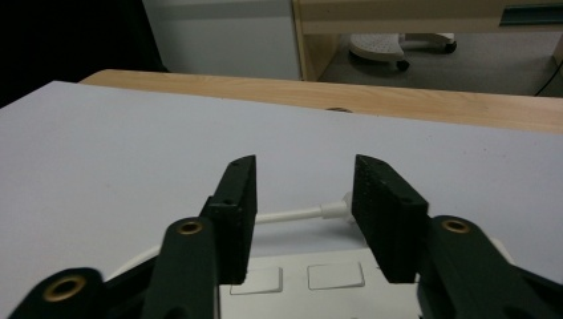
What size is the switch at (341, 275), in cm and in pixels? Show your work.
Actual span: about 2.9 cm
Edge pixels: (308, 278), (361, 274)
Span in the image = sqrt((361 - 308)^2 + (278 - 274)^2) = 53 px
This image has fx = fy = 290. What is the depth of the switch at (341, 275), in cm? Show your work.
Depth = focal length * actual span / span in the image = 290 * 2.9 / 53 = 15.9 cm
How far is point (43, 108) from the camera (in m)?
0.47
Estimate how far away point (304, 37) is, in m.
1.38
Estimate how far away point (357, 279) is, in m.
0.15
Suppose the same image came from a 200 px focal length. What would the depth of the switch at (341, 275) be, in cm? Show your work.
Depth = focal length * actual span / span in the image = 200 * 2.9 / 53 = 10.9 cm
